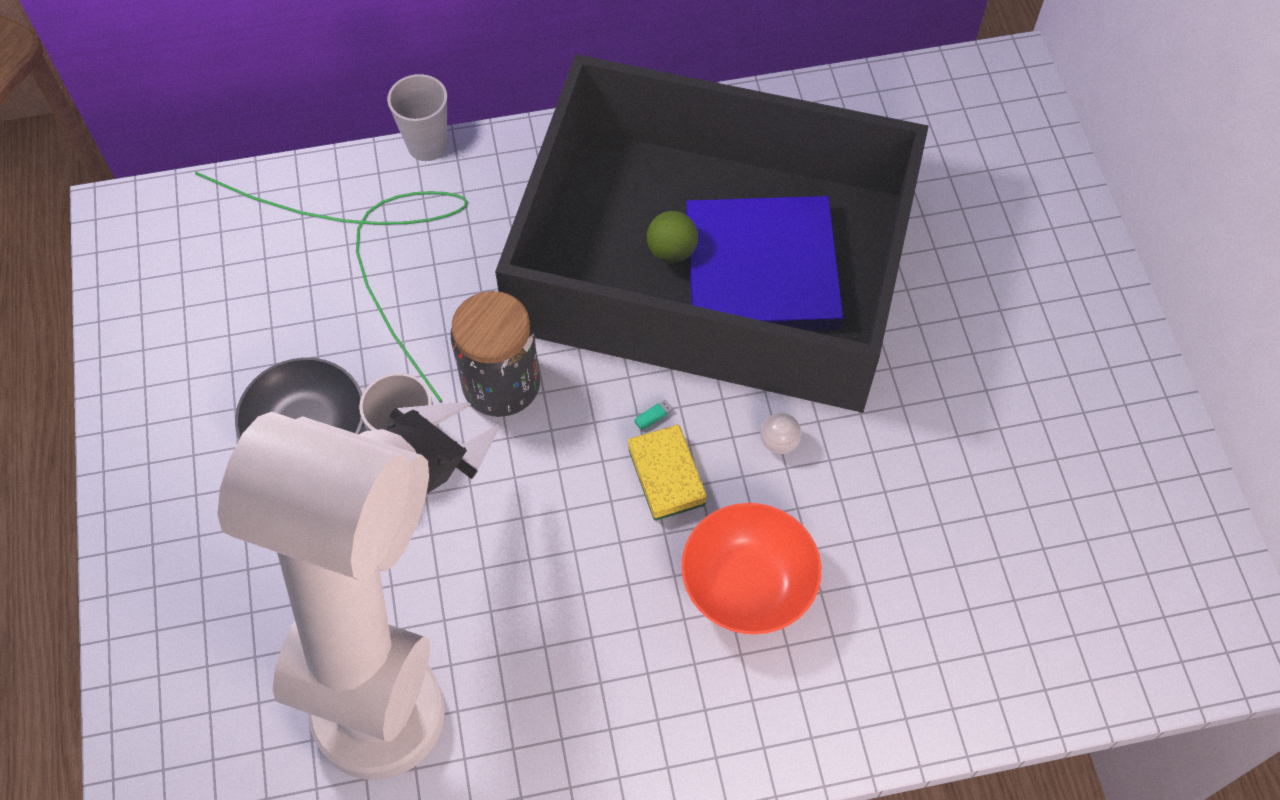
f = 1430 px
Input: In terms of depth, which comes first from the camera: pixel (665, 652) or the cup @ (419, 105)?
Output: pixel (665, 652)
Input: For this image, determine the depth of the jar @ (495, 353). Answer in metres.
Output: 1.42 m
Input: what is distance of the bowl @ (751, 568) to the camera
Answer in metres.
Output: 1.44 m
